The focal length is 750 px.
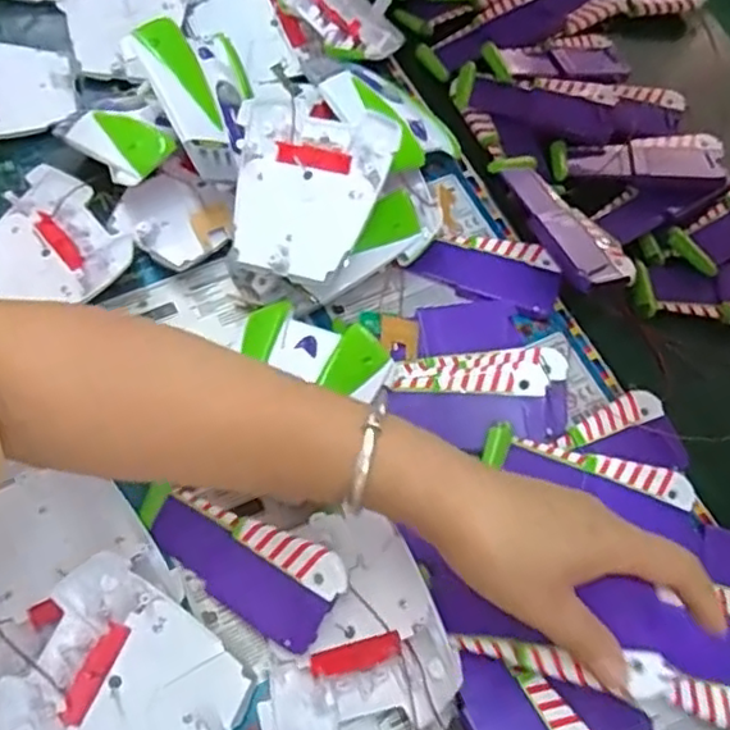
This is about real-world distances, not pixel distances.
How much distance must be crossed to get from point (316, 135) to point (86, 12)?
227 millimetres

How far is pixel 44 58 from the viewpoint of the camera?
1.734 ft

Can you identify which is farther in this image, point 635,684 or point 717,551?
point 717,551

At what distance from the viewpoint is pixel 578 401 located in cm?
47.7

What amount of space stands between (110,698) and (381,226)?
0.976ft

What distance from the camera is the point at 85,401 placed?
0.991ft

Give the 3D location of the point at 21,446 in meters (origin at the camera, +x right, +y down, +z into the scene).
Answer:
(-0.146, 0.034, 0.309)

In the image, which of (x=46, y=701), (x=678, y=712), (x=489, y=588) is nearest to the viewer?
(x=489, y=588)

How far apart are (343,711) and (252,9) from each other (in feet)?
1.602

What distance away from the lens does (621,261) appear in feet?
1.668

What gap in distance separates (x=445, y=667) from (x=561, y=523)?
10.8 cm

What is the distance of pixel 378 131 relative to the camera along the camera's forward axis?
1.461ft

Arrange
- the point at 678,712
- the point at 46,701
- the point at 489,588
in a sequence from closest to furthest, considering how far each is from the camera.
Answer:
the point at 489,588, the point at 46,701, the point at 678,712

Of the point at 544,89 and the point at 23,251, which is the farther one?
the point at 544,89

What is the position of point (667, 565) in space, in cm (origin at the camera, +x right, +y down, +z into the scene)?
(12.9, 8.6, 33.1)

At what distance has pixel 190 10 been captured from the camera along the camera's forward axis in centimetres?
54.1

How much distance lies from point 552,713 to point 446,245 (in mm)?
284

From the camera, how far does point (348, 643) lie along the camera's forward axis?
383 mm

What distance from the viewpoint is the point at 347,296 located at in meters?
0.487

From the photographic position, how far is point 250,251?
0.446 meters

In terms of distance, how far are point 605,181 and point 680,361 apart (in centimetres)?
14.1

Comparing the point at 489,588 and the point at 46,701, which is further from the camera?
the point at 46,701

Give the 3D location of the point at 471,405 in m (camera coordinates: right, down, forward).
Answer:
(0.061, 0.023, 0.436)
